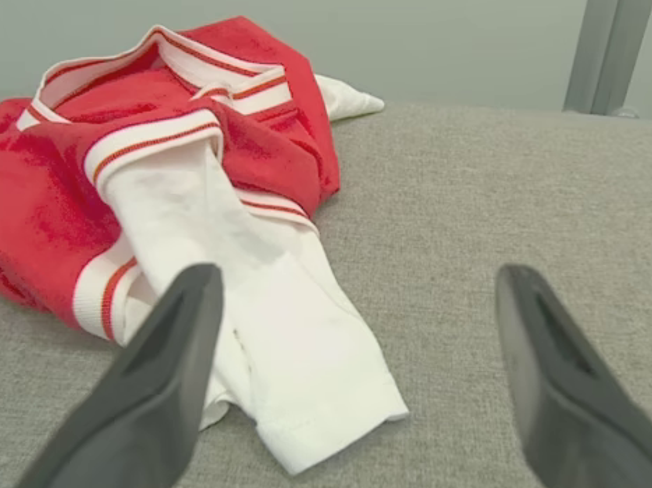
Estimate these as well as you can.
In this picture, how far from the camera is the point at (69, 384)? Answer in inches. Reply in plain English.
Roughly 9.3 in.

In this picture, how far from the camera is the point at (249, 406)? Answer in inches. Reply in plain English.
Roughly 8.3 in.

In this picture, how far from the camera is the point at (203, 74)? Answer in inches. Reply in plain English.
Roughly 14.6 in.

